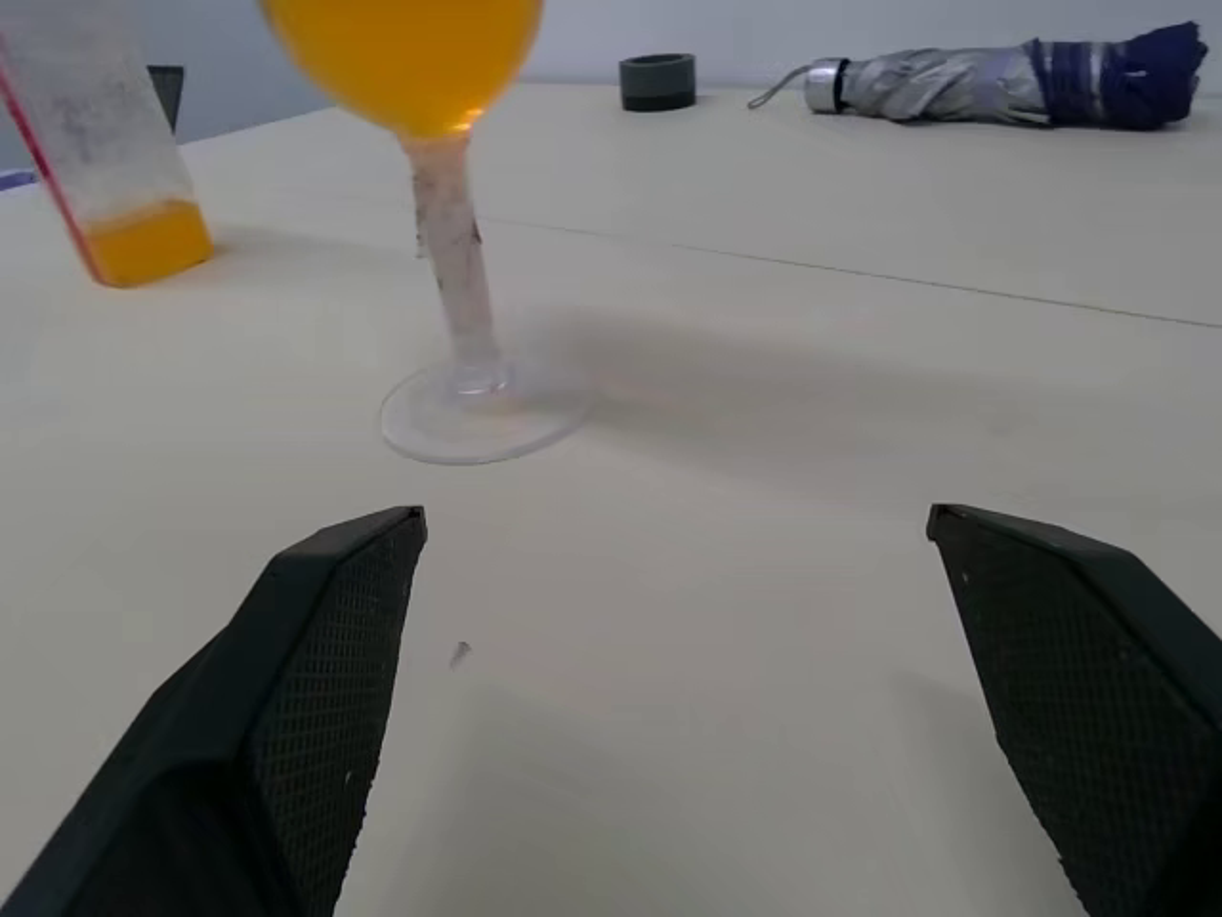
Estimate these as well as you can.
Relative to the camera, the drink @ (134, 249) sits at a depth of 0.362 m.
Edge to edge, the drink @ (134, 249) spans 0.031 m.
